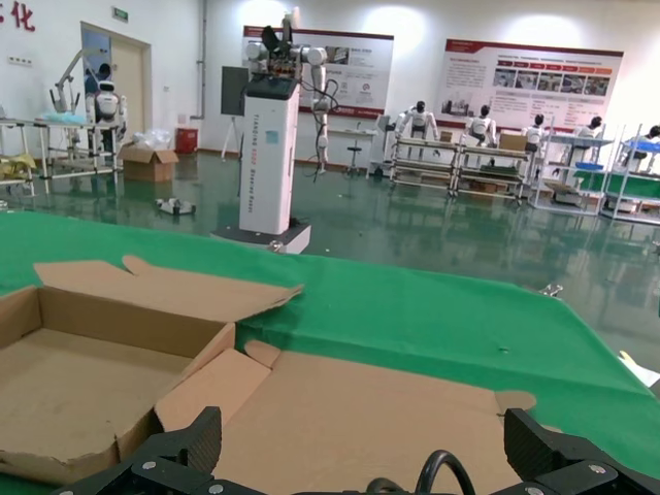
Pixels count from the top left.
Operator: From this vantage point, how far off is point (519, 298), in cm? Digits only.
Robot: 68.8
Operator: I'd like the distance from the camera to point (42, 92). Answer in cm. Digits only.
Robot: 486.1
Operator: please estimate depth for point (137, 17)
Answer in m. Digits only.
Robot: 5.785
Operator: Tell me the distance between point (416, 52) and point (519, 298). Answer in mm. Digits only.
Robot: 6284
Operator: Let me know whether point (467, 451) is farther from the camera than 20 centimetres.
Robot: yes
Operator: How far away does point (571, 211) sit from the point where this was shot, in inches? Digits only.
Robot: 215.5
